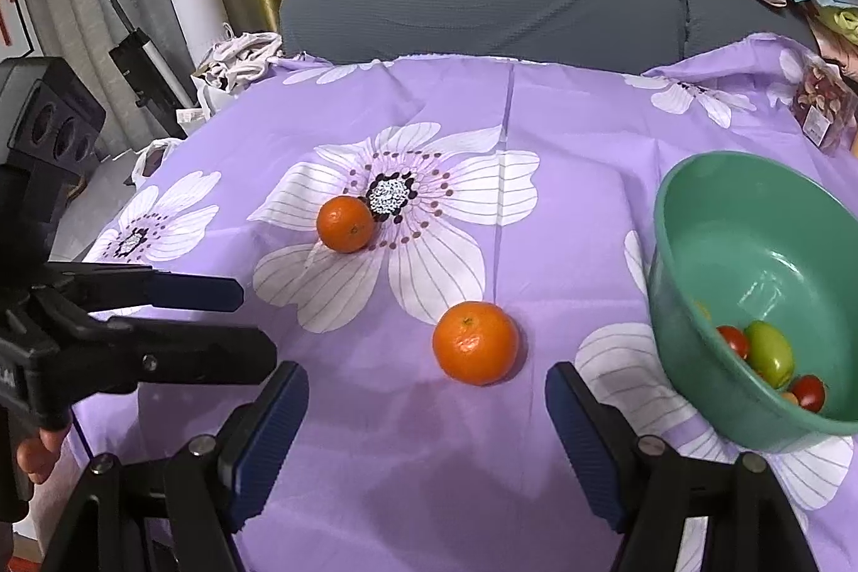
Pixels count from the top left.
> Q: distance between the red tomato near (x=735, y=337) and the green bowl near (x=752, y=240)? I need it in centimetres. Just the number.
10.9
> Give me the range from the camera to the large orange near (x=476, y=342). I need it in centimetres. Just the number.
18.8
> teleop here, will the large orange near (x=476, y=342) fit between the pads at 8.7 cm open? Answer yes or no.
yes
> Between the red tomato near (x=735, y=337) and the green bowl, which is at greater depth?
green bowl
